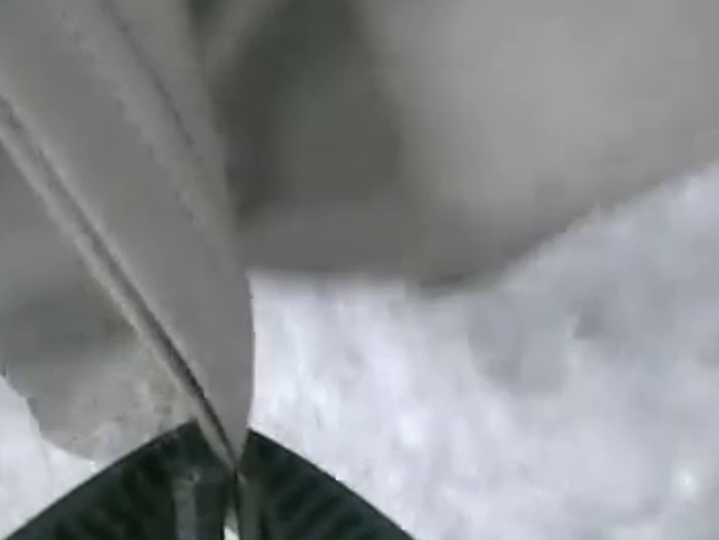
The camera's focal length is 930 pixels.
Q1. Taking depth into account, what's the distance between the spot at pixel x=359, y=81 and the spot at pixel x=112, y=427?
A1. 0.096 m

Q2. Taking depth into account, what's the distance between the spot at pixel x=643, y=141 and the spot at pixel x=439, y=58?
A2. 0.046 m

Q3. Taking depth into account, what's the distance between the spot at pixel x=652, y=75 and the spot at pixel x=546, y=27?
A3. 0.023 m

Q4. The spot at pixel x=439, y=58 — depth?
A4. 0.178 m

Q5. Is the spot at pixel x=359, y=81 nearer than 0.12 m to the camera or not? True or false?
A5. false

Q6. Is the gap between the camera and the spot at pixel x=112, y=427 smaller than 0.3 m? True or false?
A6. true

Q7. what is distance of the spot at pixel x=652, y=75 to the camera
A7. 0.189 m

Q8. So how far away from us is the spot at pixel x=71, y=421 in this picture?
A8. 0.208 m

